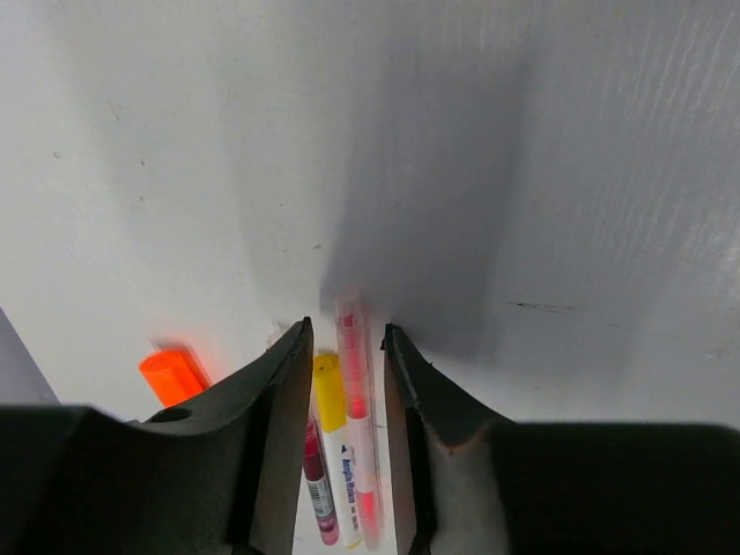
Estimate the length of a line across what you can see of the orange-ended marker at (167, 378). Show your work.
Physical size ≈ 2.2 cm
Opposite edges: (152, 388), (195, 362)
Size in pixels = sqrt((195 - 152)^2 + (388 - 362)^2) = 50 px
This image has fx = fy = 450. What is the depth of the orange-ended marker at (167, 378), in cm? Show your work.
Depth = focal length * physical size / size in pixels = 450 * 2.2 / 50 = 19.8 cm
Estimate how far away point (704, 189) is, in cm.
9.3
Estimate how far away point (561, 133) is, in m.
0.099
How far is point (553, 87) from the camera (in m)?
0.095
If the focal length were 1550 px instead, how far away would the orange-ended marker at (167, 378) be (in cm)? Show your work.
Depth = focal length * physical size / size in pixels = 1550 * 2.2 / 50 = 68.2 cm
